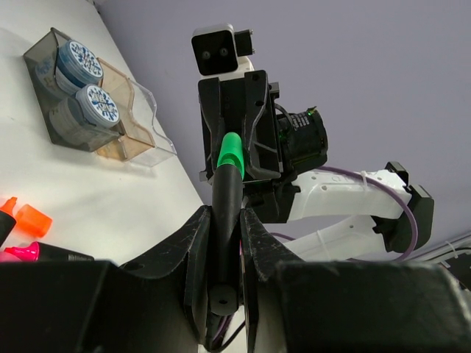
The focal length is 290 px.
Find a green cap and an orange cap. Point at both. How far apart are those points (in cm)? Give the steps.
Green cap: pixel (231, 154), depth ≈ 17.3 cm
Orange cap: pixel (33, 222), depth ≈ 29.6 cm
Difference in the image plane ≈ 21.6 cm
Depth difference = 29.6 − 17.3 = 12.3 cm
Distance = √(difference in the image plane² + depth difference²) = √(21.6² + 12.3²) = 24.9 cm
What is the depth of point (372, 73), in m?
0.699
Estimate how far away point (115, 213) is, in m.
0.436
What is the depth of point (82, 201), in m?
0.387
